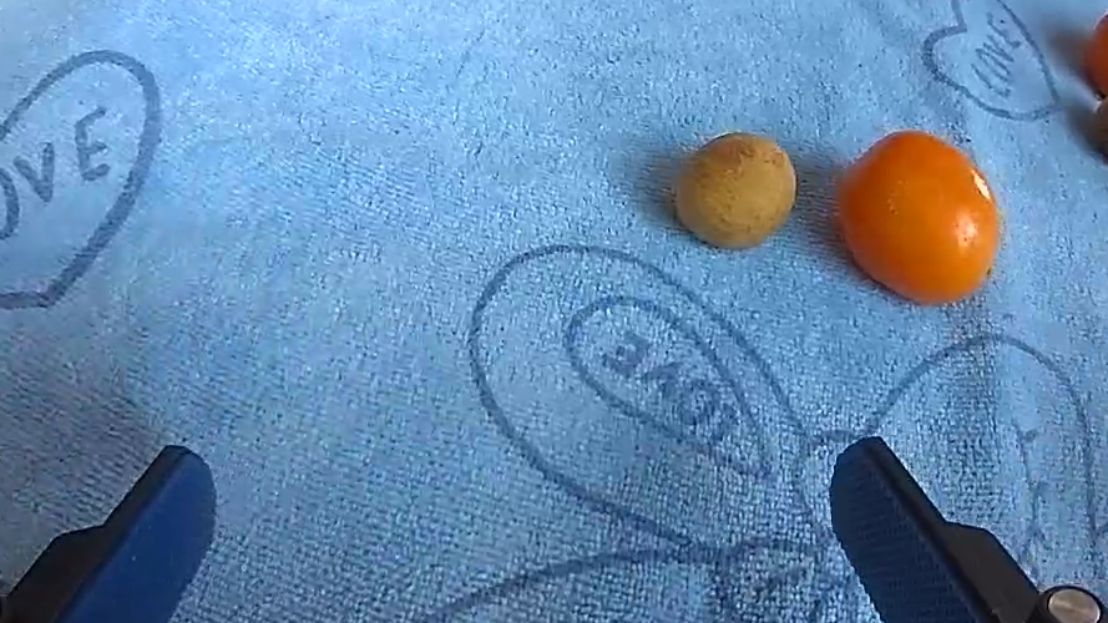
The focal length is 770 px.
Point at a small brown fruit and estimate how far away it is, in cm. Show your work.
Location: (739, 187)
Endpoints: (709, 244), (762, 138)
Size in pixels = √((762 − 709)² + (244 − 138)²) = 119 px
Real size ≈ 2.7 cm
Depth = focal length × real size / size in pixels = 770 × 2.7 / 119 = 17.5 cm
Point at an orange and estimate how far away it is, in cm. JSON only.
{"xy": [919, 214], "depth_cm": 15.0}
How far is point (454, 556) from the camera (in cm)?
12.5
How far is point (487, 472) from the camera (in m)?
0.136
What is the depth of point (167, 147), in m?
0.163
